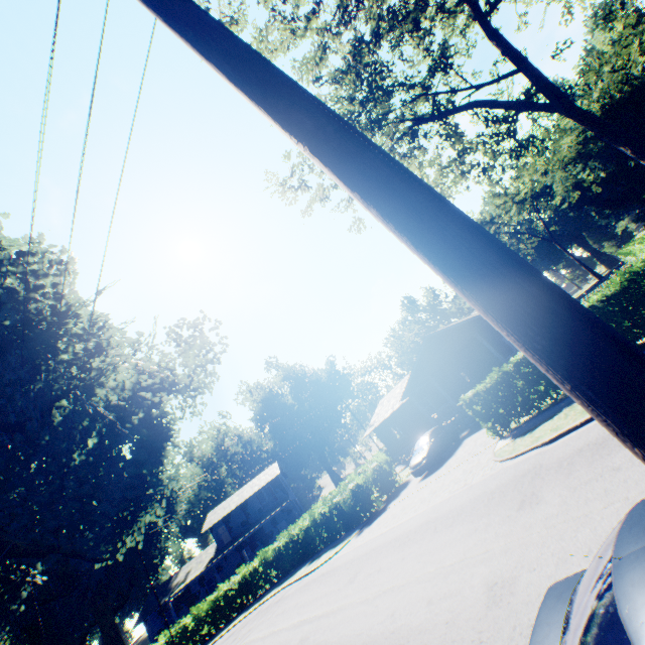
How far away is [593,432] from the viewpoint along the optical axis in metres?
8.18

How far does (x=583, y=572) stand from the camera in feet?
9.22

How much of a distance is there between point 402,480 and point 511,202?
172ft

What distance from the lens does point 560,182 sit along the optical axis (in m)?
47.8

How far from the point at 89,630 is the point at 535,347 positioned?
84.9 m

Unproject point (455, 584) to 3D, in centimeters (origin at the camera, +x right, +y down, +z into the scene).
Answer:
(274, 541, 667)

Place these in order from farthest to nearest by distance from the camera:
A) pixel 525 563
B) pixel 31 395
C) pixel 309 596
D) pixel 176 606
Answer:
1. pixel 176 606
2. pixel 309 596
3. pixel 31 395
4. pixel 525 563

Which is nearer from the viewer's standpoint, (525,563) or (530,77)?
(525,563)

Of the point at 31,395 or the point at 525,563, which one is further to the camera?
the point at 31,395

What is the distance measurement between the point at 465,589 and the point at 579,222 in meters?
90.8

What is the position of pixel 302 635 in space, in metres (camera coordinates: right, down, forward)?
(-0.64, 10.21, 10.52)

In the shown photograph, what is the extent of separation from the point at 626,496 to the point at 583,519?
781mm

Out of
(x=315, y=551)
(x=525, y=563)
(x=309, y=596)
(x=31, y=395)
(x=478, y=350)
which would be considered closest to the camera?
(x=525, y=563)

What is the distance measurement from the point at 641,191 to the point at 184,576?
7486cm

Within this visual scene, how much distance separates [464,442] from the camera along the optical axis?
19.3 meters

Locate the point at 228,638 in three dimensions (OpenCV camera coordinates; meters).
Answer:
(-5.63, 18.89, 19.28)

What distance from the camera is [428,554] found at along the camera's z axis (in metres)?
8.86

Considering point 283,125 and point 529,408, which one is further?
point 529,408

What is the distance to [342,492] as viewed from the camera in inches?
808

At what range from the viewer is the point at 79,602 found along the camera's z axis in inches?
2036

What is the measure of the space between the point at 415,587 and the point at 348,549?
10.4 metres

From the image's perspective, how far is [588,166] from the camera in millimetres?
39656

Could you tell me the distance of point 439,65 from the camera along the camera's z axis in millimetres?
17000
